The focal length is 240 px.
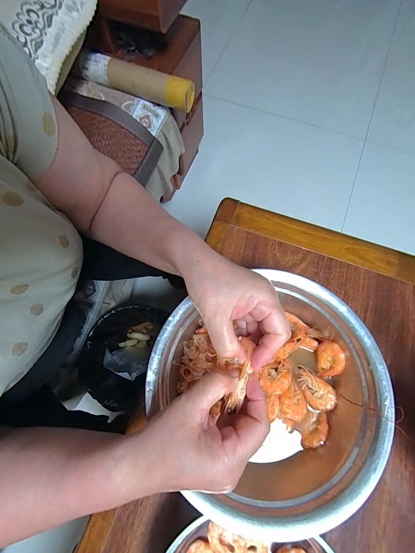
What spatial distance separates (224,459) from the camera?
6.84 inches

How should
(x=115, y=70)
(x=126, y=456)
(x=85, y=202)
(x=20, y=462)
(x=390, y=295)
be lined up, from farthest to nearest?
(x=115, y=70), (x=390, y=295), (x=85, y=202), (x=20, y=462), (x=126, y=456)

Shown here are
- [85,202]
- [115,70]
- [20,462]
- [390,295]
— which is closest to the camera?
[20,462]

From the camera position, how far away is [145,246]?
274 mm

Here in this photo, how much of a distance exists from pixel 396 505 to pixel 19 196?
52.0cm

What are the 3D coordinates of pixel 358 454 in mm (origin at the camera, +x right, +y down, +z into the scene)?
(152, 180, 244)

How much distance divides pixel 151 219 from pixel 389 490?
0.43 metres

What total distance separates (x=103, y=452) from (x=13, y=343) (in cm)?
13.2

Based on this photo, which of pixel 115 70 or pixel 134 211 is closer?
pixel 134 211

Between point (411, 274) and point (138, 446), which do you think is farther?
point (411, 274)

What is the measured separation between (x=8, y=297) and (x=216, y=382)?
8.19 inches

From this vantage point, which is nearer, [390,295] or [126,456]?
[126,456]

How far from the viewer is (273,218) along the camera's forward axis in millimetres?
403

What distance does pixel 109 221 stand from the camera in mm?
300

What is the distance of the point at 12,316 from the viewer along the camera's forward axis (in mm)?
232

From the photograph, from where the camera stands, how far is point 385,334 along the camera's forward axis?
34.7cm

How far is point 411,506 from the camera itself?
0.28 meters

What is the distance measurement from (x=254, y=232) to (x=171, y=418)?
0.967ft

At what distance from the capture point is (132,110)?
586 millimetres

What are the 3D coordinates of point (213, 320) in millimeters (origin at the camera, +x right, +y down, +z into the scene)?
(5, 38, 209)

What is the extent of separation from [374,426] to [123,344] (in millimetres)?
631

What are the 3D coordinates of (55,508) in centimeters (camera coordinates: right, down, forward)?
(-12.7, 19.3, 20.1)

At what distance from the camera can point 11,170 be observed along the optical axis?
0.680 feet
